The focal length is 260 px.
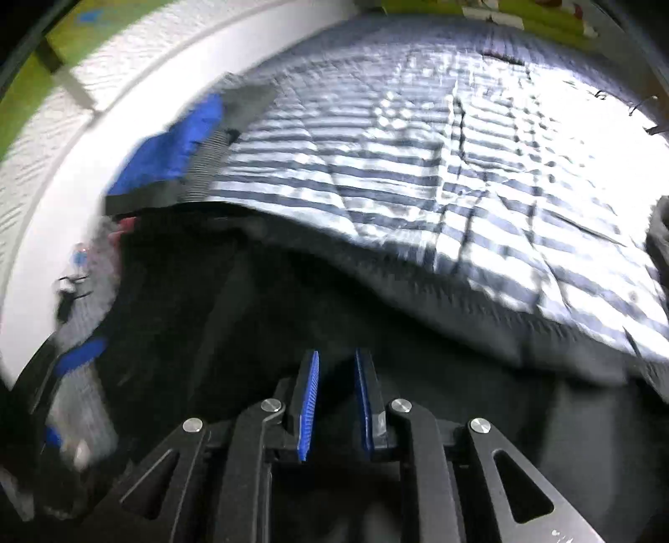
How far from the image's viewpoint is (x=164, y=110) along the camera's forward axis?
45.1 centimetres

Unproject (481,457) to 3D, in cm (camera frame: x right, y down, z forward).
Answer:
(4.0, 4.7, 5.1)

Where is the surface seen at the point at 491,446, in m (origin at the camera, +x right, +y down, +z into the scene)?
(0.045, 0.047, 0.055)

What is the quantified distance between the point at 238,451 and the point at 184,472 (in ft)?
0.057

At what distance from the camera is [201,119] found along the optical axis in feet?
0.730

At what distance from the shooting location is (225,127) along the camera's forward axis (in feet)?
0.812

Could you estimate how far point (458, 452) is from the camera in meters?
0.061

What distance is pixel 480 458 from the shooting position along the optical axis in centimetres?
5.1

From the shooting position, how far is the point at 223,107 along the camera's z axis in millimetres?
244

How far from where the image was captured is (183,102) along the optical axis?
0.482m

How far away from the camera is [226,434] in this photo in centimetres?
6.7

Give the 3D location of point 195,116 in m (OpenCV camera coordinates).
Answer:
(-0.162, -0.196, 0.216)

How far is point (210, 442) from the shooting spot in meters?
0.062
